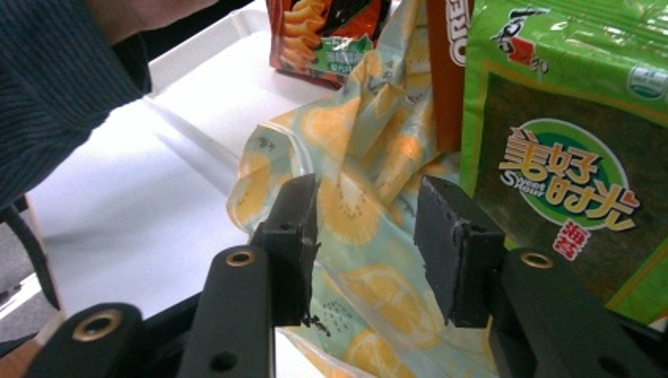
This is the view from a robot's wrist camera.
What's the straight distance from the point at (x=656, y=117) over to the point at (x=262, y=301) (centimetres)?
Best guess: 12.1cm.
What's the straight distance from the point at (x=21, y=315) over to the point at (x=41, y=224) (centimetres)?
Best guess: 106.3cm.
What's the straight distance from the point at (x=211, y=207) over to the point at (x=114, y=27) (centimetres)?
Best guess: 15.0cm.
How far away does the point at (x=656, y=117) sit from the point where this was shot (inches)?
The point at (x=656, y=117) sits about 3.9in away.
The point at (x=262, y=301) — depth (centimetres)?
About 6.1cm from the camera.
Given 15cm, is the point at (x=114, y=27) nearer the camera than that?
No.
